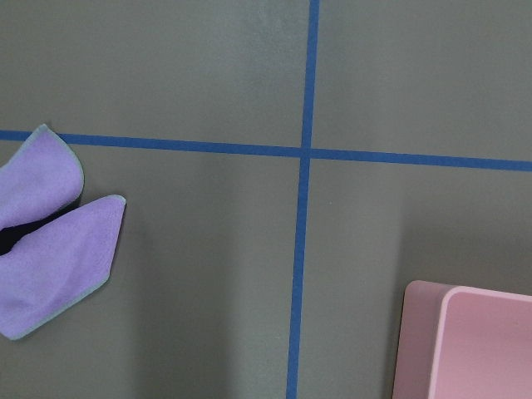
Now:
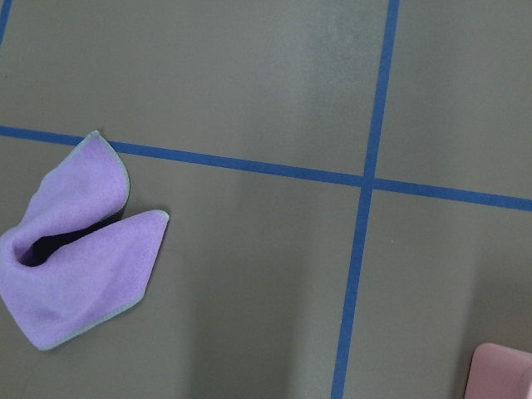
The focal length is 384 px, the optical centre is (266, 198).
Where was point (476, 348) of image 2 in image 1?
[407, 286]
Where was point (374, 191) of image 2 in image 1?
[311, 160]
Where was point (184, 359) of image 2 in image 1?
[154, 329]
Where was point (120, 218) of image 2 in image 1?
[79, 205]
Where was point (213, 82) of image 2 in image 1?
[155, 70]
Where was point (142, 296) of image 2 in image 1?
[108, 276]
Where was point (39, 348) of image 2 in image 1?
[10, 338]
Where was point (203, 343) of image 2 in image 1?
[170, 313]
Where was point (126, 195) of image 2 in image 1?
[81, 184]
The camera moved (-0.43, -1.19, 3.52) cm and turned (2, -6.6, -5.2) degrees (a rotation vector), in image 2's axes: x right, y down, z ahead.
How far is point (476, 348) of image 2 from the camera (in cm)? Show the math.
Match in image 1: (407, 286)
Lens distortion: small
Without the rotation = (407, 286) rotated by (-2, 6.6, 5.2) degrees = (451, 320)
Parallax in y = 320 - 348 = -28 px
Pixels from centre = 320 - 198 = 122 px
Depth = (focal length * move down - pixels from centre * move ahead) / parallax = (384 * (-1.19) - 122 * 3.52) / (-28) = (-456.96 - 429.44) / (-28) = -886.4 / (-28) = 31.7 cm
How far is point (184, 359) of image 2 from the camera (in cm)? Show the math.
Match in image 1: (154, 329)
Lens distortion: small
Without the rotation = (154, 329) rotated by (-2, 6.6, 5.2) degrees = (188, 332)
Parallax in y = 332 - 359 = -27 px
Pixels from centre = 332 - 198 = 134 px
Depth = (focal length * move down - pixels from centre * move ahead) / parallax = (384 * (-1.19) - 134 * 3.52) / (-27) = (-456.96 - 471.68) / (-27) = -928.64 / (-27) = 34.4 cm
